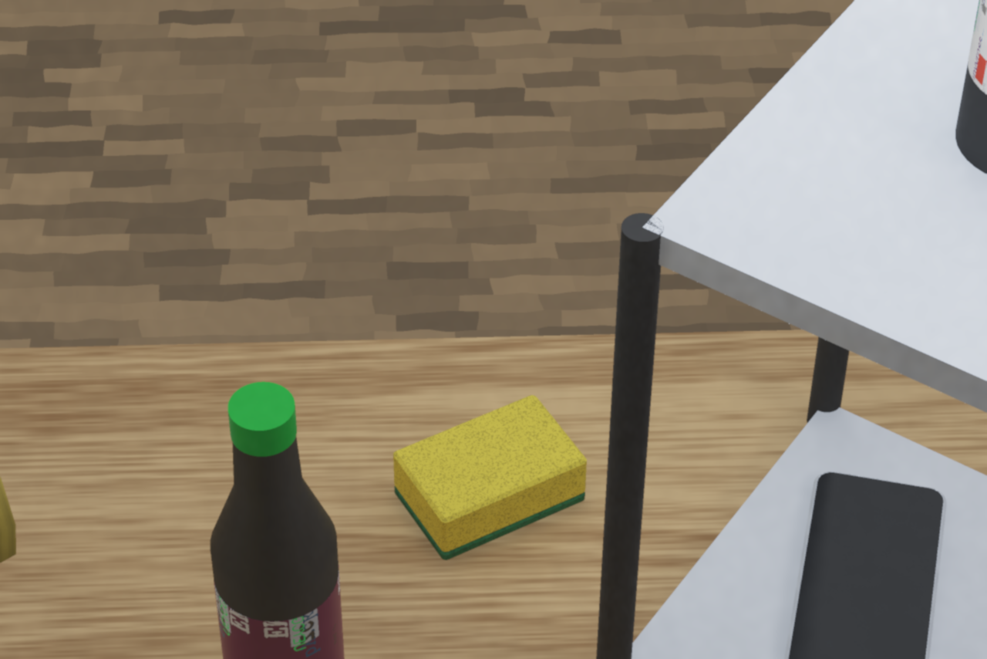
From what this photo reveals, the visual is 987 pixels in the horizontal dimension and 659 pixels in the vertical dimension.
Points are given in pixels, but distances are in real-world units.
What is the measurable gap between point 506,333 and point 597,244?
18.5 centimetres

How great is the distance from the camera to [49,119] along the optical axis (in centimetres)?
301.3

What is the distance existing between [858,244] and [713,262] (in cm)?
6.2

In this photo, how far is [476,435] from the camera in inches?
52.49

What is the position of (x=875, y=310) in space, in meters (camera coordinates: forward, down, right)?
(0.992, -0.008, 0.157)

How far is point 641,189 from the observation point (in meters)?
2.927

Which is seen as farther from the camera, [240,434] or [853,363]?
[853,363]

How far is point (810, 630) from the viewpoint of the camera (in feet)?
4.101

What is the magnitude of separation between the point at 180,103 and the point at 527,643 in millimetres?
1866

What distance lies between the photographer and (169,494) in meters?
1.347

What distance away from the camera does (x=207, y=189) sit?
9.588 feet

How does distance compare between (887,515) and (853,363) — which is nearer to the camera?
(887,515)

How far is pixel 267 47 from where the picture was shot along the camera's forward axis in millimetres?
3118

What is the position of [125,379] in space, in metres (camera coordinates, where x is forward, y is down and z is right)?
(1.410, 0.029, -0.215)

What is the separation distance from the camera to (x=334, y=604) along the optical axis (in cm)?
115.9

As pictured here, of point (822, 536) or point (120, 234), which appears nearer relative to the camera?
point (822, 536)

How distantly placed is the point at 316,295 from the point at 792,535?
1539 millimetres
